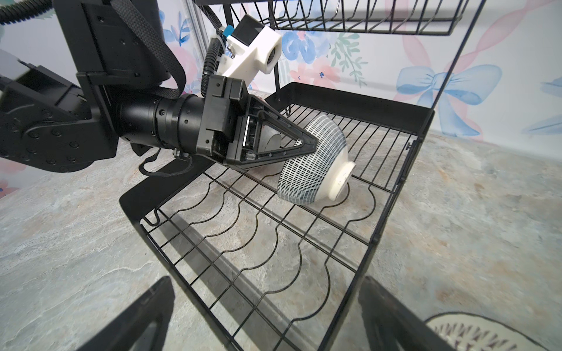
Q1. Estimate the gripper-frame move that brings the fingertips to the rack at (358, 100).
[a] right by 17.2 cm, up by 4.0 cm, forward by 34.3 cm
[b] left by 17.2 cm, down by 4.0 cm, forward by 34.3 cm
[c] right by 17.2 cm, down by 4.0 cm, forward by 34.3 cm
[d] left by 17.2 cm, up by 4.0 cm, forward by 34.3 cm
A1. a

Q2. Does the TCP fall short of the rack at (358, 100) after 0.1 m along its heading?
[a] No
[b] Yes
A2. b

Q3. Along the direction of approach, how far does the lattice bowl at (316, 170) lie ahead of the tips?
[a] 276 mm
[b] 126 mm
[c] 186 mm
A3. b

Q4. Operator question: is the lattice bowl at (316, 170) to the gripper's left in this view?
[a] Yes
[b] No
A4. b

